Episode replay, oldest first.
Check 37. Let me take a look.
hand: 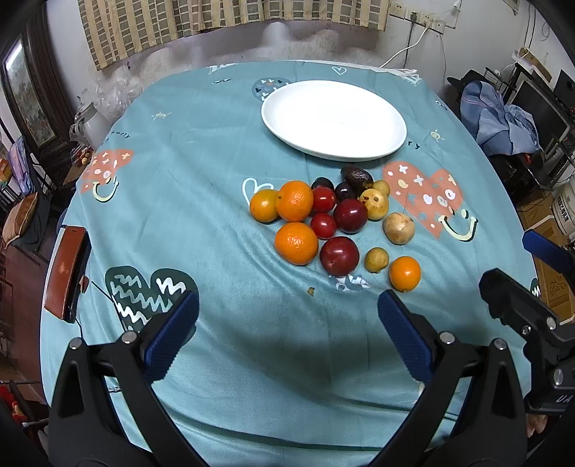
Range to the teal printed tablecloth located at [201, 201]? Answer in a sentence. Seen from the camera, the teal printed tablecloth located at [201, 201] lies at a depth of 27.9 cm.
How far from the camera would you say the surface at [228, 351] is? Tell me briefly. The surface at [228, 351] is at a depth of 19.1 cm.
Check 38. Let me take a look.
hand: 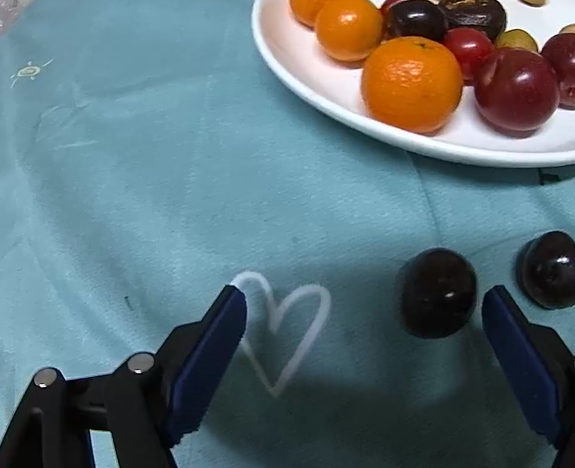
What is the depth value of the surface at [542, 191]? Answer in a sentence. The distance from the camera to the surface at [542, 191] is 13.7 cm.
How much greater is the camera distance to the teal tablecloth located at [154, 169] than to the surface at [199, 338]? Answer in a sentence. Behind the surface at [199, 338], at a greater camera distance, sits the teal tablecloth located at [154, 169], by 9.0 cm.
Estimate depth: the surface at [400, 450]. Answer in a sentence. The z-distance from the camera to the surface at [400, 450] is 11.1 cm.
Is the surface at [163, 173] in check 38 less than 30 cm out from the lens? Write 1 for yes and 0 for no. 1
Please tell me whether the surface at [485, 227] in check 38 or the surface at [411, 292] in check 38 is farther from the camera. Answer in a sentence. Between the surface at [485, 227] in check 38 and the surface at [411, 292] in check 38, the greater distance from the camera belongs to the surface at [485, 227] in check 38.
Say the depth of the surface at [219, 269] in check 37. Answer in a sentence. The surface at [219, 269] in check 37 lies at roughly 23.7 cm from the camera.
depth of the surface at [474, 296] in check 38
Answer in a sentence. From the lens, the surface at [474, 296] in check 38 is about 11.1 cm away.
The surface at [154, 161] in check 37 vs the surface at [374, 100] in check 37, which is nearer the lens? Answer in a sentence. In the depth comparison of the surface at [154, 161] in check 37 and the surface at [374, 100] in check 37, the closer one is the surface at [154, 161] in check 37.
